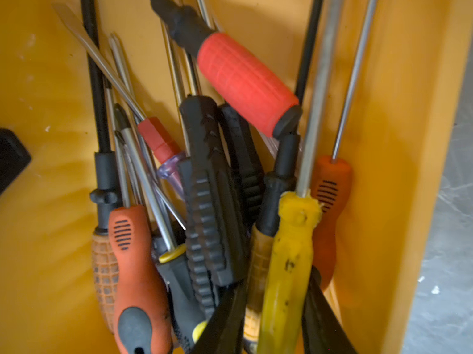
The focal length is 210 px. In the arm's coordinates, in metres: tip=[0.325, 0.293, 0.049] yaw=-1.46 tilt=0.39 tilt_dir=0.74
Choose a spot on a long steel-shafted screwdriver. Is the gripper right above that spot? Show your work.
Long steel-shafted screwdriver: at (288, 256)
Going straight down, the gripper lands at: (268, 288)
Error right in the picture ≈ 0.011 m
Error up in the picture ≈ 0.026 m
Picture right, in the arm's axes = (cos(yaw), sin(yaw)) = (cos(-1.46), sin(-1.46)) = (0.111, -0.994)
Picture up, in the arm's axes = (-sin(yaw), cos(yaw)) = (0.994, 0.111)
Move = error right × picture right + error up × picture up = 0.011 × (0.111, -0.994) + 0.026 × (0.994, 0.111) = (0.027, -0.008) m
Target = tip + move = (0.325, 0.293) + (0.027, -0.008) = (0.352, 0.285) m
Distance to move = √(0.027² + (-0.008)²) = 0.028 m
Lined up (within 0.02 m)? 0.028 ≥ 0.02, so no
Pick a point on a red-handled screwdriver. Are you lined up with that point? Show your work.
Red-handled screwdriver: at (246, 81)
Going straight down, the gripper lands at: (268, 288)
Error right in the picture ≈ -0.008 m
Error up in the picture ≈ 0.084 m
Picture right, in the arm's axes = (cos(yaw), sin(yaw)) = (cos(-1.46), sin(-1.46)) = (0.111, -0.994)
Picture up, in the arm's axes = (-sin(yaw), cos(yaw)) = (0.994, 0.111)
Move = error right × picture right + error up × picture up = -0.008 × (0.111, -0.994) + 0.084 × (0.994, 0.111) = (0.083, 0.017) m
Target = tip + move = (0.325, 0.293) + (0.083, 0.017) = (0.408, 0.310) m
Distance to move = √(0.083² + 0.017²) = 0.085 m
Lined up (within 0.02 m)? 0.085 ≥ 0.02, so no
